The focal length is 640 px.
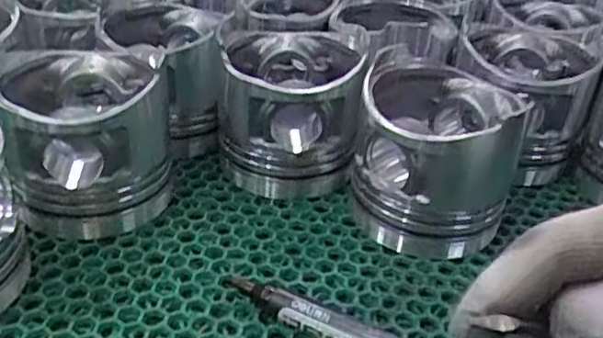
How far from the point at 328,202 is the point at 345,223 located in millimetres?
22

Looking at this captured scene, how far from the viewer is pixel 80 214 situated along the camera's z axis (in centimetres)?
34.3

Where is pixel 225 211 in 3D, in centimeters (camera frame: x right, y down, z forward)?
(-4.4, 2.5, 37.3)

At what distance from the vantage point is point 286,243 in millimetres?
354

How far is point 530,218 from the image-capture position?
0.388 m

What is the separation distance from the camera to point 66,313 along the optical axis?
0.994ft

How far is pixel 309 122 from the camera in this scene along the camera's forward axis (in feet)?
1.183

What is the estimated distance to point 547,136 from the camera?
0.395m

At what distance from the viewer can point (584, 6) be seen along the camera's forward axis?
0.509 metres

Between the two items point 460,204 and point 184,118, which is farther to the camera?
point 184,118

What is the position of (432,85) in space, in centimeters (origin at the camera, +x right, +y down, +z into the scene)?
(7.9, -5.0, 38.4)

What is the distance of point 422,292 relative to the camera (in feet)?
1.085

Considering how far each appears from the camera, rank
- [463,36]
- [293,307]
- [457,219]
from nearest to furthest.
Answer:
[293,307] → [457,219] → [463,36]

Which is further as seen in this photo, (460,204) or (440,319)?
(460,204)

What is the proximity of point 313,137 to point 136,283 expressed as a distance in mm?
126

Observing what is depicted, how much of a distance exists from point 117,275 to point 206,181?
95 millimetres

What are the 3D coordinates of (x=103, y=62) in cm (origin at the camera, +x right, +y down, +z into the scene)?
(-11.5, -6.2, 37.0)

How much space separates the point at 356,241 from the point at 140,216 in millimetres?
127

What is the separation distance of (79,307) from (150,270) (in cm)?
4.0

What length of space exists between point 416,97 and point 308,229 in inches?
4.13

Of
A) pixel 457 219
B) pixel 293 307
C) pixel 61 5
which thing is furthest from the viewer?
pixel 61 5

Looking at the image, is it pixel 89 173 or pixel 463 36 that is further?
pixel 463 36

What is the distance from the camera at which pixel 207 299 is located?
31.6 cm
